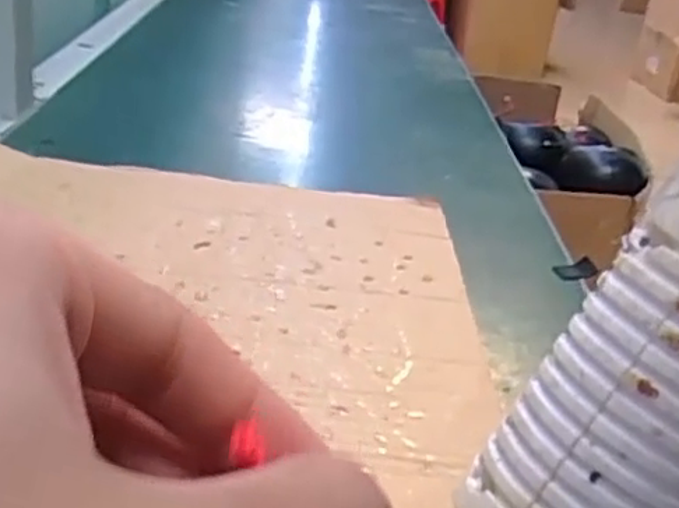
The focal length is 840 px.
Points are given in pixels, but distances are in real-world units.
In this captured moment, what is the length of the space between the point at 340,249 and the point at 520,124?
0.865 m

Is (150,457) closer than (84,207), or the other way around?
(150,457)

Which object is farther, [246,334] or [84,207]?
[84,207]

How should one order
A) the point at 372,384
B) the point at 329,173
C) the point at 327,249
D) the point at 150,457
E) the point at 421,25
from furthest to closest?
the point at 421,25, the point at 329,173, the point at 327,249, the point at 372,384, the point at 150,457

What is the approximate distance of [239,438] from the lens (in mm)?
132

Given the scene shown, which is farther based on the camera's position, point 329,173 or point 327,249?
point 329,173

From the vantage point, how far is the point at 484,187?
0.634 meters

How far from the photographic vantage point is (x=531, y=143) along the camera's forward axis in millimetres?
1290

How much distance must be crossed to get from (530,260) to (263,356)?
215 millimetres

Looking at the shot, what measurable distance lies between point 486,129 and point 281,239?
0.336m

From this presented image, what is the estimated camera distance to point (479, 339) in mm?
430

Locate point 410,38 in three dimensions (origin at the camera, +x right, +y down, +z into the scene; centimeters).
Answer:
(9.4, -28.7, 111.2)

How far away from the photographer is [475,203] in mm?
610

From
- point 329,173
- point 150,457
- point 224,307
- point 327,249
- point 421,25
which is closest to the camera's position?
point 150,457

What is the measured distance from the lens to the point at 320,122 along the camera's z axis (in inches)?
27.92

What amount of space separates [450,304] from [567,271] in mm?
106

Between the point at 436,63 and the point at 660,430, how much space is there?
0.876m

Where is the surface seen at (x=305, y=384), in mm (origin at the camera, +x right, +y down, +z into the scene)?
(-15, 57, 374)

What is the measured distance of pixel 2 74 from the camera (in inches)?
24.87

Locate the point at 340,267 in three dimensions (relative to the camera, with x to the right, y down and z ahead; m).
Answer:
(0.000, 0.007, 0.475)

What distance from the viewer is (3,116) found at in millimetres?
642

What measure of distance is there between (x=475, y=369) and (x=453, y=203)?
226mm

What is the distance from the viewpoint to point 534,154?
1.255m
